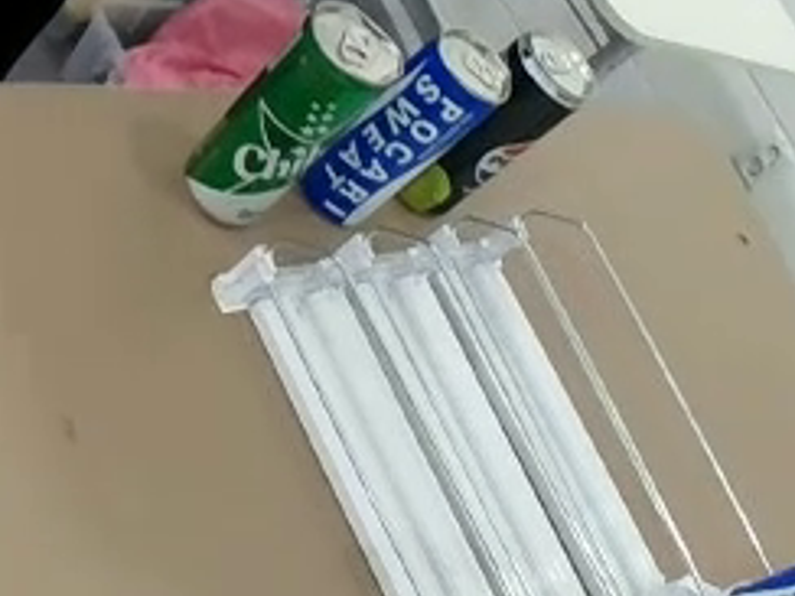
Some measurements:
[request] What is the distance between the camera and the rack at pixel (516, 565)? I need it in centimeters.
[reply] 64.8 cm
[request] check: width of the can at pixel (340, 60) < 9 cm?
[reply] yes
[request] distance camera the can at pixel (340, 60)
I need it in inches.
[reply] 21.2 in
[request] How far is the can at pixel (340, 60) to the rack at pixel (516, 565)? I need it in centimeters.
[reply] 28.6 cm
